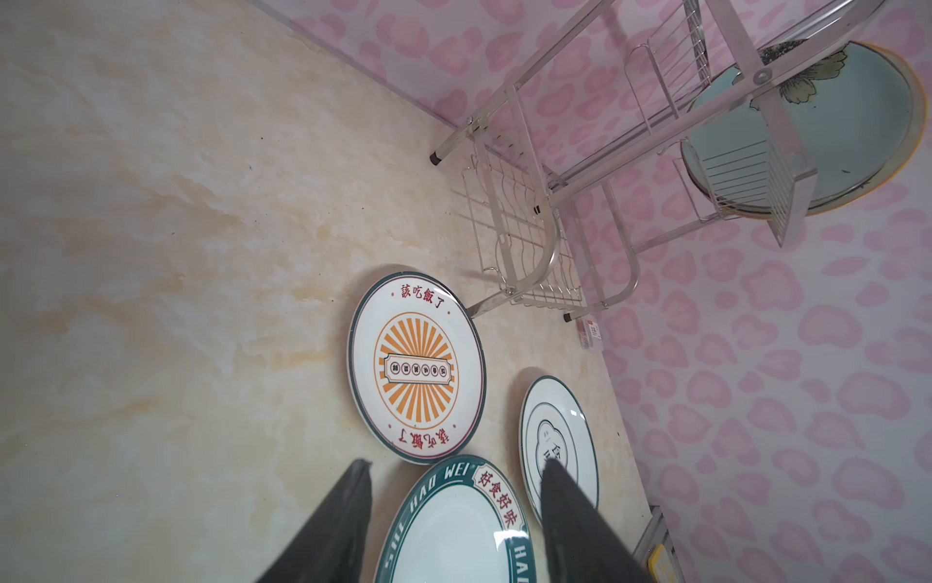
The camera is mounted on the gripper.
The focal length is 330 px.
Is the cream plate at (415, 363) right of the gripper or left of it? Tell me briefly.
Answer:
Left.
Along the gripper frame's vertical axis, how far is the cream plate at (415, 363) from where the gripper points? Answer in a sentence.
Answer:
Move 0.129 m down.
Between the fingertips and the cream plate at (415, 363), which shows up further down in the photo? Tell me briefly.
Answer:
The fingertips are further down in the photo.
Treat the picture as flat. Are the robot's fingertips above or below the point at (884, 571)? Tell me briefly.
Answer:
The robot's fingertips appear above the point at (884, 571) in the picture.
